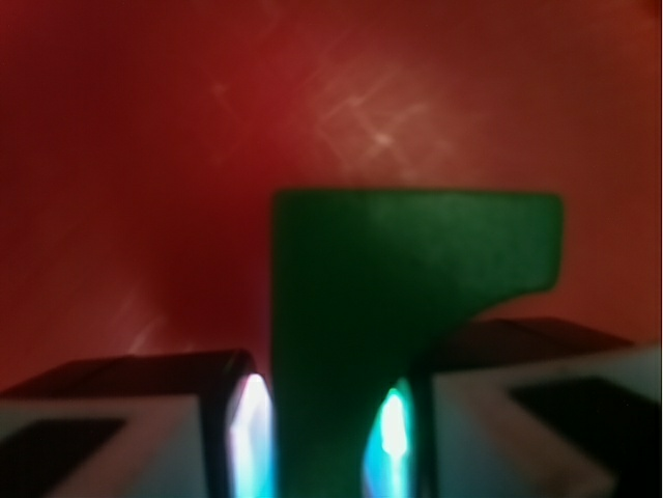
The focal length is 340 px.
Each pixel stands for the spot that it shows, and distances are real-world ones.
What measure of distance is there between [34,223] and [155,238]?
0.026 m

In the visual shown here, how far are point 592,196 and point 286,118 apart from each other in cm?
6.1

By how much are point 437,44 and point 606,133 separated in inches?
1.46

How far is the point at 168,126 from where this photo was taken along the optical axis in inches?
2.39

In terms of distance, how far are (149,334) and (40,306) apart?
0.99 inches

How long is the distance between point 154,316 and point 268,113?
4.6 cm

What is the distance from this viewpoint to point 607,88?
58 mm

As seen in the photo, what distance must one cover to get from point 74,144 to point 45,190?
11mm

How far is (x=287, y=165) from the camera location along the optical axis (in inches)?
2.45

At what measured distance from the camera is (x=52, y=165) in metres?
0.062

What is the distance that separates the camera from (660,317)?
0.066 metres

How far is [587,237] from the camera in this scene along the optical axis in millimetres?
63

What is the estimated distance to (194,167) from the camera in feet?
0.205

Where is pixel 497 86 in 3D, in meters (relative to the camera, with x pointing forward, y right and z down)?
(0.059, 0.033, -0.030)

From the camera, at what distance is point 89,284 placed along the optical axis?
6.8cm

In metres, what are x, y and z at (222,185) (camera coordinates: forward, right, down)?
(0.063, -0.017, -0.013)

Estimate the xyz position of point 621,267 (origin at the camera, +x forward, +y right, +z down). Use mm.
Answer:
(65, 62, 3)

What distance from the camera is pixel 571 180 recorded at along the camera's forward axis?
0.204 feet
